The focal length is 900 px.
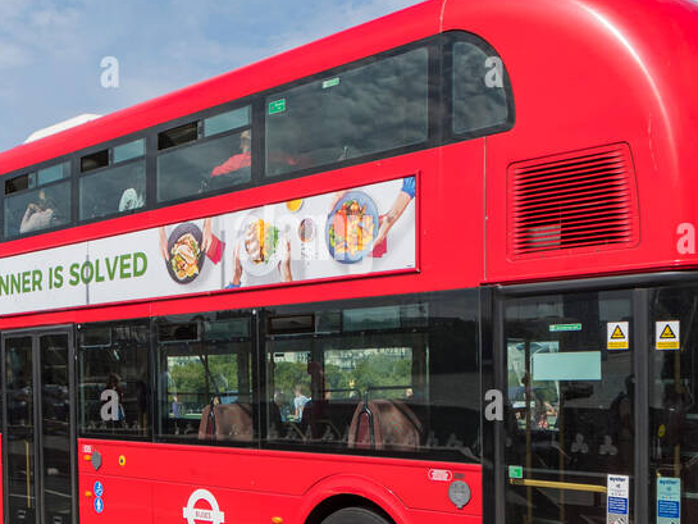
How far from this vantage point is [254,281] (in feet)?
23.0

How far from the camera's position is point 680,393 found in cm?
499

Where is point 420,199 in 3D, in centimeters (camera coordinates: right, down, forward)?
(47, -41, 604)

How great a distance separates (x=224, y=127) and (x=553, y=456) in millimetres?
3735

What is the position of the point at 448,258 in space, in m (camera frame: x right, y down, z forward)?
(0.64, -0.02, 5.88)

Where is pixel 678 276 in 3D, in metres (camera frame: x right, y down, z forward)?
(1.77, 0.08, 4.98)

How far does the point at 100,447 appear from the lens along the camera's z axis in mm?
8424

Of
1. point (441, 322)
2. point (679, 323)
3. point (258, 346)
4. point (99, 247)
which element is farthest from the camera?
point (99, 247)

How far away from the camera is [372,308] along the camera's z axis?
629 cm

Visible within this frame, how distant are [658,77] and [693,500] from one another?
2.32 meters

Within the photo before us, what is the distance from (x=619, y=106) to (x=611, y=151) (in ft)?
0.84

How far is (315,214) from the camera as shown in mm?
6622

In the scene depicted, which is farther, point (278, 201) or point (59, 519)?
point (59, 519)

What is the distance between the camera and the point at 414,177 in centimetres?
608

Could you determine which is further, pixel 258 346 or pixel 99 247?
pixel 99 247

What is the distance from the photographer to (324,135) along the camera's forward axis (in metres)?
6.62

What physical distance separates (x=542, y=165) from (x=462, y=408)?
1585 millimetres

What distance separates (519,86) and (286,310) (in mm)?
2393

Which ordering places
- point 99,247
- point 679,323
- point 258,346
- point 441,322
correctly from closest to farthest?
1. point 679,323
2. point 441,322
3. point 258,346
4. point 99,247

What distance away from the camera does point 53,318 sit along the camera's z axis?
8991 millimetres

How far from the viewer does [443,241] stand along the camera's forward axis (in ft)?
19.4

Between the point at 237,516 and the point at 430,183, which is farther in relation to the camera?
the point at 237,516

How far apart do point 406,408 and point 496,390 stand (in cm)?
73
